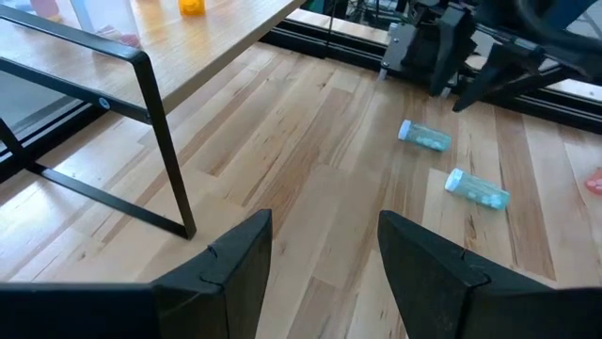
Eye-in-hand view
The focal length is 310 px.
Q: The surface at 177,150: more than 79 cm from the lens or not?
A: No
Q: How much further away from here is the surface at 311,180 than the tabletop located at 188,47? Tell me briefly.
A: 11.7 cm behind.
Q: I'm wondering how far the tabletop located at 188,47 is from the surface at 177,150. Tell me briefly.
A: Looks like 15.8 cm.
